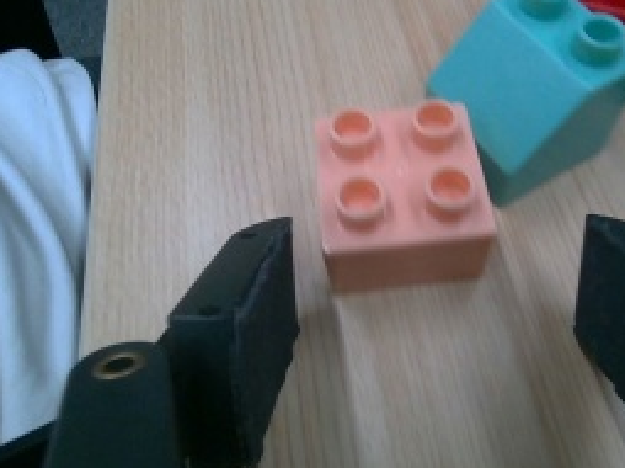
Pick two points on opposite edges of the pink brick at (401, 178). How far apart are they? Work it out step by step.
Real size ≈ 3.4 cm
Opposite edges: (395, 113), (413, 282)
Size in the image = sqrt((413 - 395)^2 + (282 - 113)^2) = 170 px
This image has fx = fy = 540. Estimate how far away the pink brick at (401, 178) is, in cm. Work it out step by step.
Distance = focal length * real size / size in the image = 540 * 3.4 / 170 = 10.8 cm
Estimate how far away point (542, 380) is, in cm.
10.2
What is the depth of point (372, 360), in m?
0.10
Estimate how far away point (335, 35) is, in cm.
15.0
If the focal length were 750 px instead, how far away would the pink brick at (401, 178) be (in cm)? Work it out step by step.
Distance = focal length * real size / size in the image = 750 * 3.4 / 170 = 15.0 cm
